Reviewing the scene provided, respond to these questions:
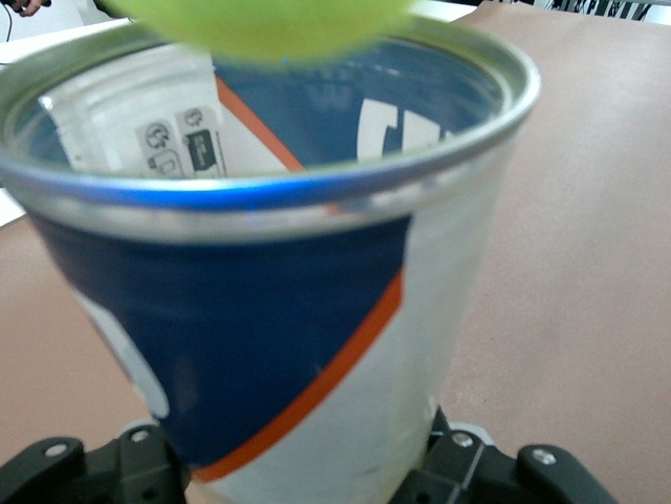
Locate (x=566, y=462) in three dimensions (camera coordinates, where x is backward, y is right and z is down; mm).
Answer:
(-99, 56, 51)

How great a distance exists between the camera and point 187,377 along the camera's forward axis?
0.070m

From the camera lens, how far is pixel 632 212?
38.6 cm

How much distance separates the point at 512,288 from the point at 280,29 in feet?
0.864

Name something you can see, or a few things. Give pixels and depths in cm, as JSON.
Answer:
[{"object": "ball", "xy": [273, 21], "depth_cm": 11.3}, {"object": "can", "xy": [315, 345], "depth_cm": 6.7}]

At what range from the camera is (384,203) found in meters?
0.060

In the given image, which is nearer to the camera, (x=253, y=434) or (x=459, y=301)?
(x=253, y=434)

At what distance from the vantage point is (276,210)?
0.180 feet

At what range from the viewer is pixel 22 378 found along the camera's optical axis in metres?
0.257

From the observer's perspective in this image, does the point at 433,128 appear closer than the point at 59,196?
No

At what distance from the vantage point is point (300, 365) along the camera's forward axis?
68mm

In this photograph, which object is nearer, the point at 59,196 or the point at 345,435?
the point at 59,196

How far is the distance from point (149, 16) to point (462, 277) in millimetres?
224

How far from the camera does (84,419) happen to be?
0.776 ft

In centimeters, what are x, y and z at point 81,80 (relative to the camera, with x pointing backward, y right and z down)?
(-9.9, -6.3, -4.3)

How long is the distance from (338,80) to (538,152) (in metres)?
0.427

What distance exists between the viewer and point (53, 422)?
235mm

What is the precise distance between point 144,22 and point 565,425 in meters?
0.272
